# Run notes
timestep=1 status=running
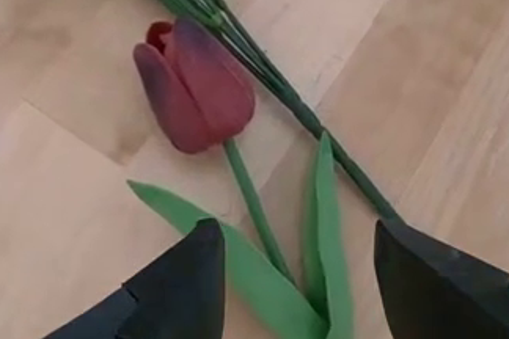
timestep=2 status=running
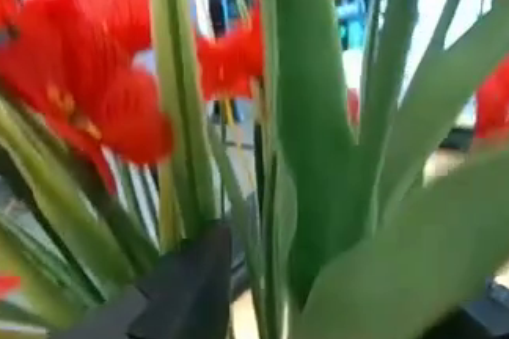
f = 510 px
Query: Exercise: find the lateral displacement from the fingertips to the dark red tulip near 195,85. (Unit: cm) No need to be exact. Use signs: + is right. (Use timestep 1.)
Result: -3
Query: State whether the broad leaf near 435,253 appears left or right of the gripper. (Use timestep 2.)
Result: right
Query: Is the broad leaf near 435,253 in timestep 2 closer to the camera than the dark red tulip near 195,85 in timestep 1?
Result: yes
